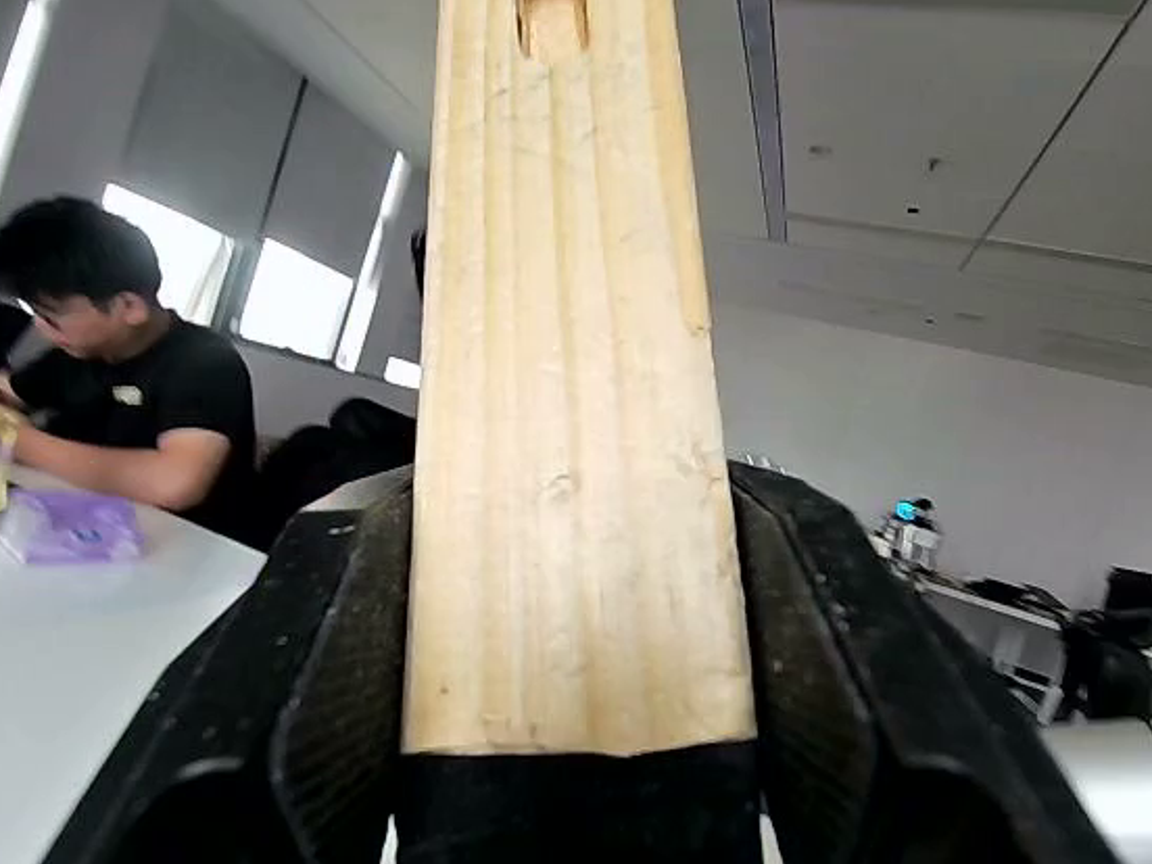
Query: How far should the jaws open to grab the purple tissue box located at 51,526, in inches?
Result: About 3.3in.
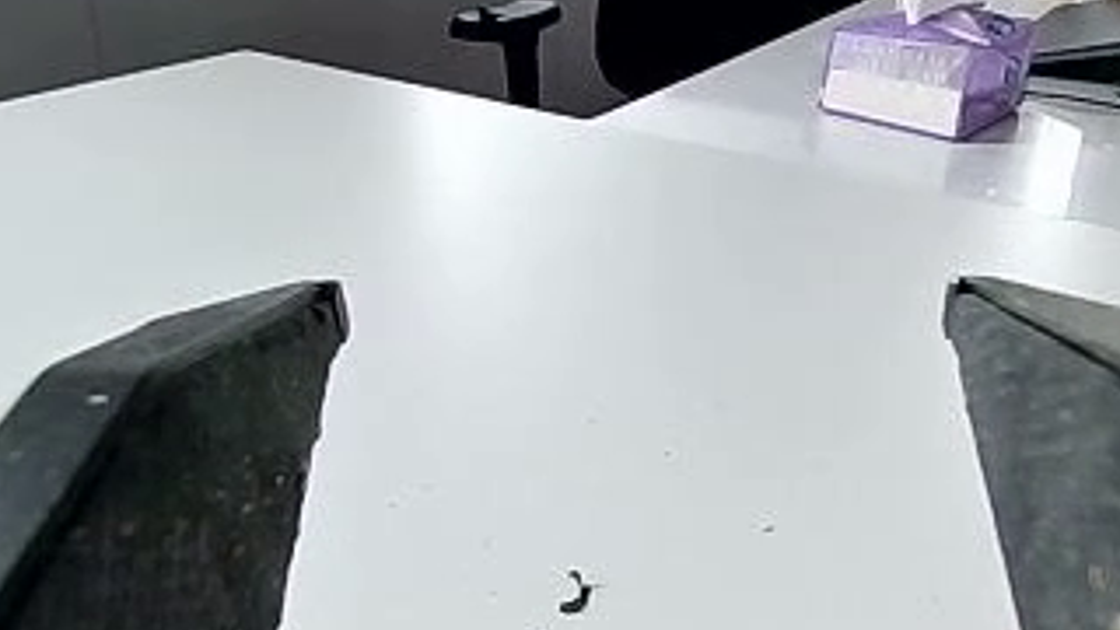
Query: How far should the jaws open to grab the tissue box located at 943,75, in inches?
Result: About 2.8in.
